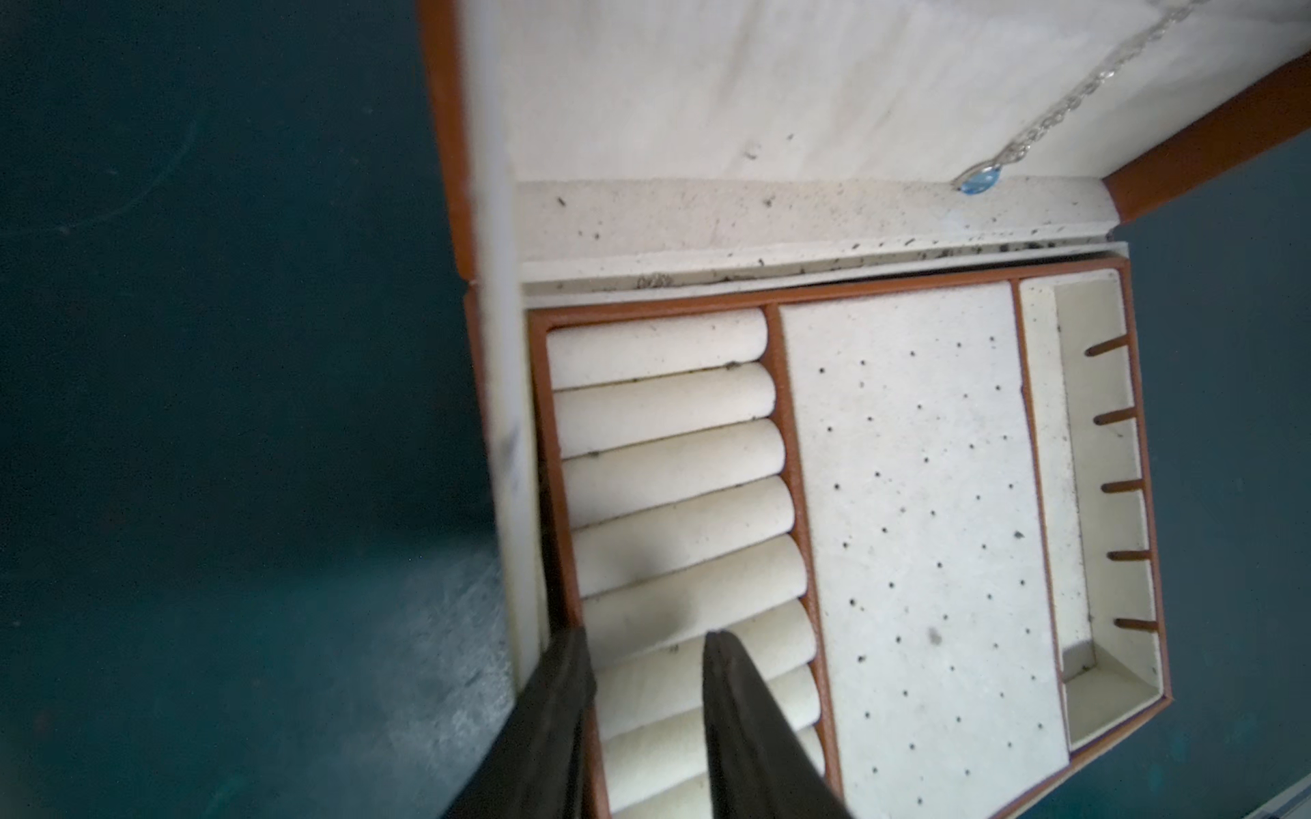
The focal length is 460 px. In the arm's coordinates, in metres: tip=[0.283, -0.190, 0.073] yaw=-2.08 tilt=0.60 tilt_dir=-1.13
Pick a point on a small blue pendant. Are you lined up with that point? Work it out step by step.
Small blue pendant: at (980, 180)
Spot straight below the gripper: (640, 644)
Gap right in the image ≈ 0.107 m
Gap up in the image ≈ 0.110 m
Image right, in the arm's axes = (cos(yaw), sin(yaw)) = (cos(-2.08), sin(-2.08)) = (-0.487, -0.873)
Image up, in the arm's axes = (-sin(yaw), cos(yaw)) = (0.873, -0.487)
Move = gap right × image right + gap up × image up = 0.107 × (-0.487, -0.873) + 0.110 × (0.873, -0.487) = (0.044, -0.147) m
Goal = tip + move = (0.283, -0.190) + (0.044, -0.147) = (0.327, -0.337) m
Distance to move = √(0.044² + (-0.147)²) = 0.153 m
Lined up (within 0.02 m)? 0.153 ≥ 0.02, so no
